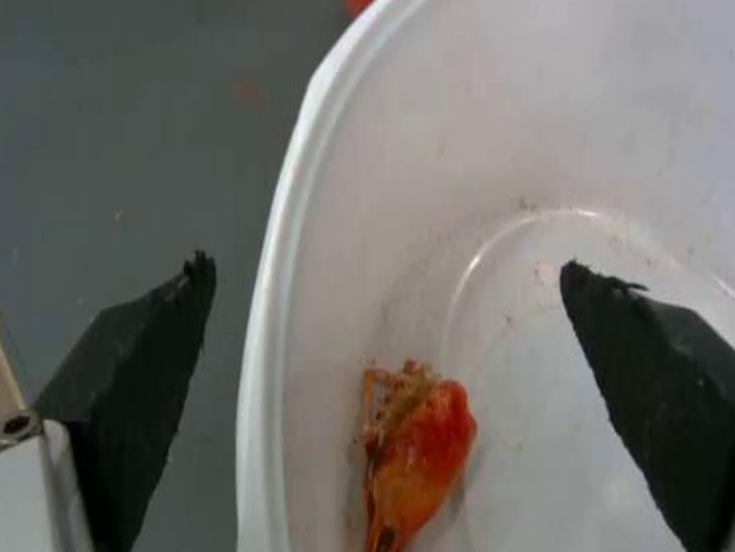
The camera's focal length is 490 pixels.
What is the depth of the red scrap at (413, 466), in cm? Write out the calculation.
True size: about 3.2 cm
Endpoints: (364, 468), (464, 465)
Size in the image = sqrt((464 - 364)^2 + (468 - 465)^2) = 100 px
Depth = focal length * true size / size in the image = 490 * 3.2 / 100 = 15.7 cm
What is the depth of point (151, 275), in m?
0.198
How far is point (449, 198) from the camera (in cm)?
18.7
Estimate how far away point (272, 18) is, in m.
0.258
